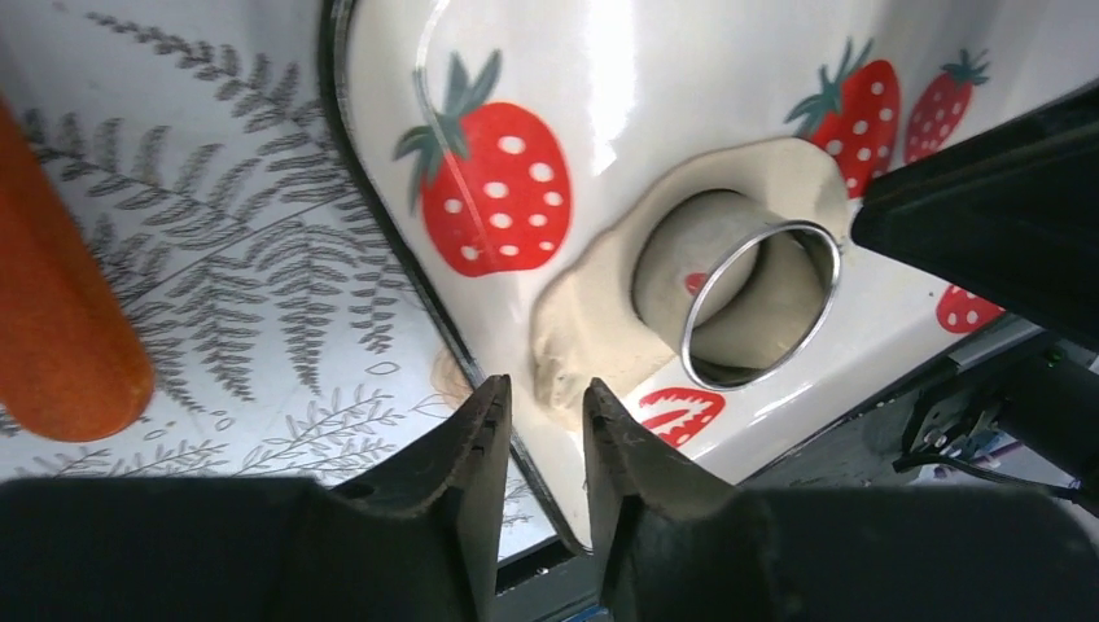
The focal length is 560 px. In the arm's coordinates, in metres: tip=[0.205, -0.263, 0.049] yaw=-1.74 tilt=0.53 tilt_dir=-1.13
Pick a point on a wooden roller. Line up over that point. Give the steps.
Wooden roller: pixel (74, 362)
Going straight down, the gripper lands at: (497, 322)
Error right in the picture ≈ -0.098 m
Error up in the picture ≈ 0.027 m, after correcting for the viewing angle (in raw pixels, the point is below the landing spot)
Picture right, in the arm's axes = (cos(yaw), sin(yaw)) = (cos(-1.74), sin(-1.74)) = (-0.168, -0.986)
Picture up, in the arm's axes = (-sin(yaw), cos(yaw)) = (0.986, -0.168)
Move = error right * picture right + error up * picture up = -0.098 * (-0.168, -0.986) + 0.027 * (0.986, -0.168) = (0.043, 0.092) m
New position = tip + move = (0.205, -0.263) + (0.043, 0.092) = (0.248, -0.171) m
Distance to move = sqrt(0.043^2 + 0.092^2) = 0.102 m
Lined up before moving (within 0.02 m)? 0.102 >= 0.02, so no
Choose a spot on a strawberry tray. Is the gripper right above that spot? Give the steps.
Strawberry tray: pixel (520, 109)
Going straight down, the gripper lands at: (497, 322)
Error right in the picture ≈ 0.009 m
Error up in the picture ≈ 0.063 m
Picture right, in the arm's axes = (cos(yaw), sin(yaw)) = (cos(-1.74), sin(-1.74)) = (-0.168, -0.986)
Picture up, in the arm's axes = (-sin(yaw), cos(yaw)) = (0.986, -0.168)
Move = error right * picture right + error up * picture up = 0.009 * (-0.168, -0.986) + 0.063 * (0.986, -0.168) = (0.061, -0.019) m
New position = tip + move = (0.205, -0.263) + (0.061, -0.019) = (0.266, -0.282) m
Distance to move = sqrt(0.061^2 + (-0.019)^2) = 0.064 m
Lined up (within 0.02 m)? 0.064 >= 0.02, so no
